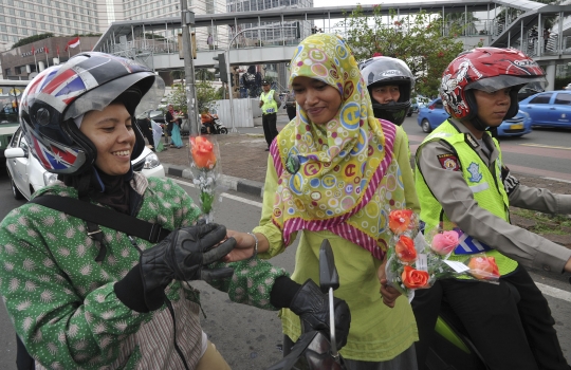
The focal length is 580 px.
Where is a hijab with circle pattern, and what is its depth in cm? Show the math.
Location: (336, 156)
Endpoints: (324, 34), (347, 239)
Apparent size = √((347 - 324)² + (239 - 34)²) = 206 px
Actual size ≈ 60.0 cm
Distance = focal length · actual size / apparent size = 580 · 60.0 / 206 = 168.9 cm
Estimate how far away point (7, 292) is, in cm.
132.6
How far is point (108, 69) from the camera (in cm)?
146.8
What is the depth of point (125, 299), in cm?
131.0
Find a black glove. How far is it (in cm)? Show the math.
Location: (185, 257)
Endpoints: (142, 275), (233, 238)
Apparent size = √((233 - 142)² + (275 - 238)²) = 98 px
Actual size ≈ 22.0 cm
Distance = focal length · actual size / apparent size = 580 · 22.0 / 98 = 130.2 cm
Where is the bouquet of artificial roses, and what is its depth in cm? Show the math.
Location: (205, 171)
Endpoints: (202, 136), (208, 222)
Apparent size = √((208 - 202)² + (222 - 136)²) = 86 px
Actual size ≈ 22.2 cm
Distance = focal length · actual size / apparent size = 580 · 22.2 / 86 = 149.7 cm
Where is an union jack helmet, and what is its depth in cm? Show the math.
Location: (79, 99)
Endpoints: (28, 141), (146, 67)
Apparent size = √((146 - 28)² + (141 - 67)²) = 139 px
Actual size ≈ 34.7 cm
Distance = focal length · actual size / apparent size = 580 · 34.7 / 139 = 144.8 cm
